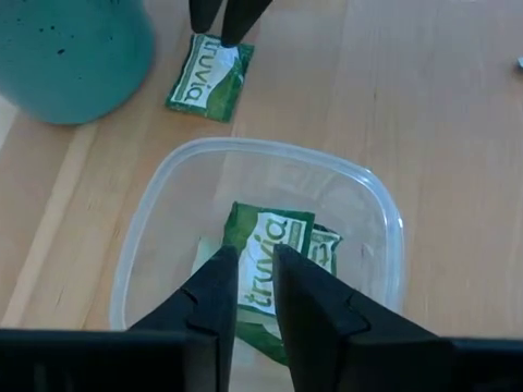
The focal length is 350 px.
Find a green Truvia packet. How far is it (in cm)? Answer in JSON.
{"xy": [206, 88], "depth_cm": 19.7}
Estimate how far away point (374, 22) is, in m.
0.19
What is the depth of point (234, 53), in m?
0.20
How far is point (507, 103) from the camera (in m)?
0.16
